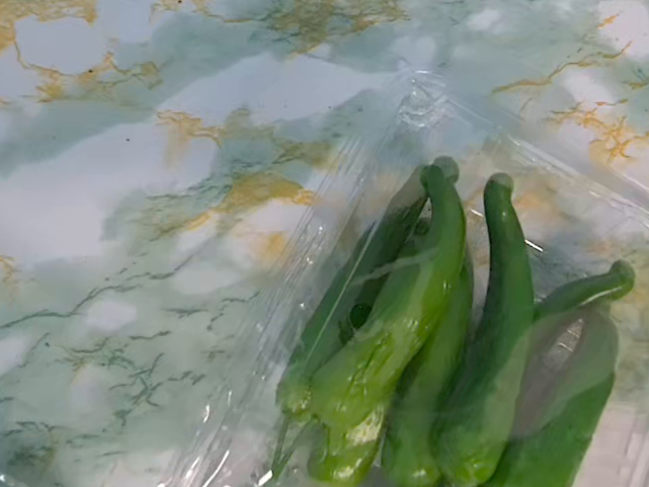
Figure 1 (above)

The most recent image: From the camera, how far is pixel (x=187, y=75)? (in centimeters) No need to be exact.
30cm, roughly.

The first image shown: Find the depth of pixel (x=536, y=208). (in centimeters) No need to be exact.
It's about 29cm away.

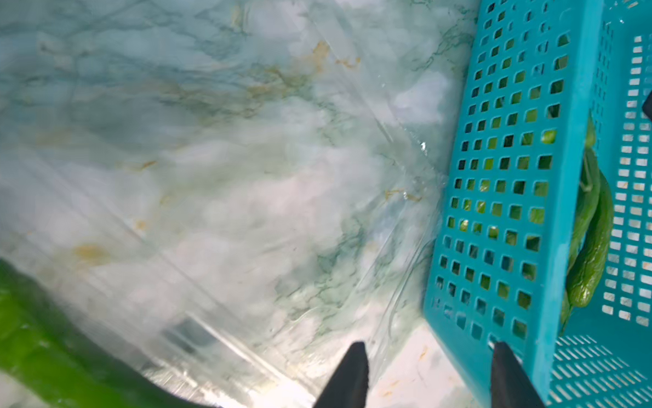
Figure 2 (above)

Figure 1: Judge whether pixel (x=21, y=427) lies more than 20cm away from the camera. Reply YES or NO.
YES.

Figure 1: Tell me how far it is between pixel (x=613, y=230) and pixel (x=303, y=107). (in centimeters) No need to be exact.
approx 14cm

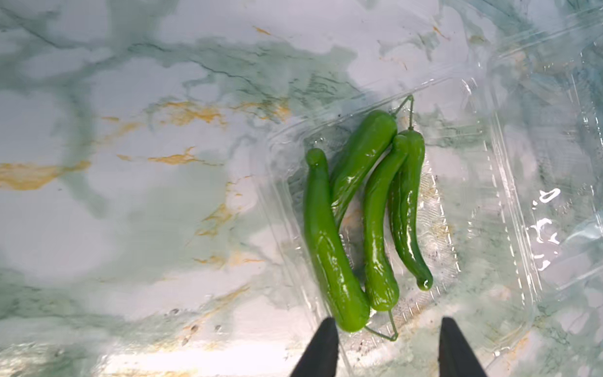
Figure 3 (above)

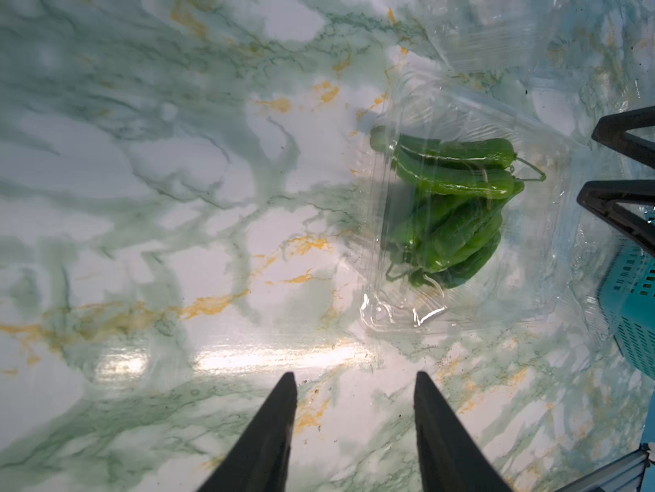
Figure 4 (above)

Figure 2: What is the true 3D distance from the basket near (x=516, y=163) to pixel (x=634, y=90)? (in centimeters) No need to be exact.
approx 27cm

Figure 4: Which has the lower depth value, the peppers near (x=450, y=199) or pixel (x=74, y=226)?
Pixel (x=74, y=226) is nearer the lens.

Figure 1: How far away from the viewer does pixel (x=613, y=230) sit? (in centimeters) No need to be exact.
Around 29cm.

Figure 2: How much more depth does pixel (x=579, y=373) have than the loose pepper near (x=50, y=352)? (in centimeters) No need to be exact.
The gap is 7cm.

